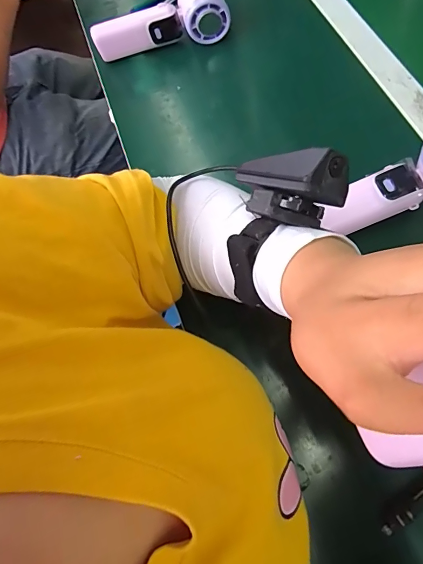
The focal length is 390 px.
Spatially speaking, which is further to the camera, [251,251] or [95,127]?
[95,127]

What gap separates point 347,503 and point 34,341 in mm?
365

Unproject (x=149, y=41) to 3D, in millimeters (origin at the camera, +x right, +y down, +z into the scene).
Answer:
(-78, -304, 477)

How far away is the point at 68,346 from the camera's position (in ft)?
0.641

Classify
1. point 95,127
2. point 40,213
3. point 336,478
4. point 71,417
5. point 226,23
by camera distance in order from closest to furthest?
point 71,417 < point 40,213 < point 336,478 < point 226,23 < point 95,127

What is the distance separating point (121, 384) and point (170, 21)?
1.472 ft

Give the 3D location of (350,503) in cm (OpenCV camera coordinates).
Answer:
(14.2, 22.1, 40.1)

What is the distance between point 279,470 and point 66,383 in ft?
0.457

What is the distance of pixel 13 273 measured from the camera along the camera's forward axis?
0.633 ft

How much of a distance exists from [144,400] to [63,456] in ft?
0.140

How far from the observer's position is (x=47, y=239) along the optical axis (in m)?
0.207

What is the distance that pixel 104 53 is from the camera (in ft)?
1.584

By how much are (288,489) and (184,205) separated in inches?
7.82

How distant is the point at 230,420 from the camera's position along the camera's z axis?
0.231 meters

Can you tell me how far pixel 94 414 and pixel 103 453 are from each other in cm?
1.7

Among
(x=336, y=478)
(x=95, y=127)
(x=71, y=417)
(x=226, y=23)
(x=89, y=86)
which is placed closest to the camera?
(x=71, y=417)

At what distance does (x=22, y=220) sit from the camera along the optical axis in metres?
0.202

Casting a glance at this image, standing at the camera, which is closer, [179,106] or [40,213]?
[40,213]

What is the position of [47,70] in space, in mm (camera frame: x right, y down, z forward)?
(-325, -425, 784)

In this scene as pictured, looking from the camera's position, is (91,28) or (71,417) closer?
(71,417)

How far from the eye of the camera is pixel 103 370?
0.664ft

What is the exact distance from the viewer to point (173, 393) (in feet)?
0.716

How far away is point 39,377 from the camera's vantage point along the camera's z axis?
0.183 metres
